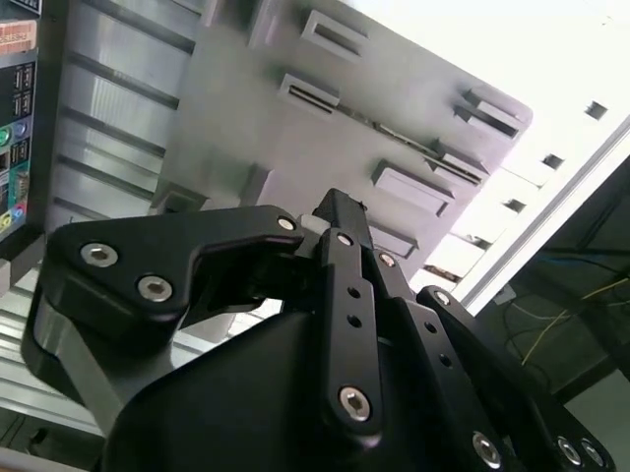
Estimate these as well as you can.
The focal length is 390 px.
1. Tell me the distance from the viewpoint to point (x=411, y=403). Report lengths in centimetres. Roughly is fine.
Around 8 centimetres.
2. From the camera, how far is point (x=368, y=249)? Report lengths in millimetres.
Around 132 millimetres.
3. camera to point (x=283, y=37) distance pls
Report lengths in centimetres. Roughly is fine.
Around 24 centimetres.
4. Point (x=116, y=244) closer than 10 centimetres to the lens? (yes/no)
Yes.
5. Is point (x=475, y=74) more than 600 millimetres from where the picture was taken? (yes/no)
No.
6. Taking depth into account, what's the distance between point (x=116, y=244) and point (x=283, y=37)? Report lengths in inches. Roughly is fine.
Around 8 inches.
